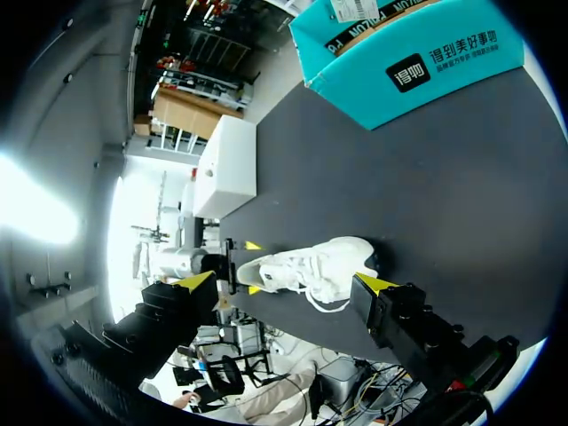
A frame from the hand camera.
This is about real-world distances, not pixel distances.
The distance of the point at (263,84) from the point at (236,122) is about 276.7 centimetres.
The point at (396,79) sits 17.3 centimetres from the camera.
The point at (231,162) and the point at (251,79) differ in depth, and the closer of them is the point at (231,162).
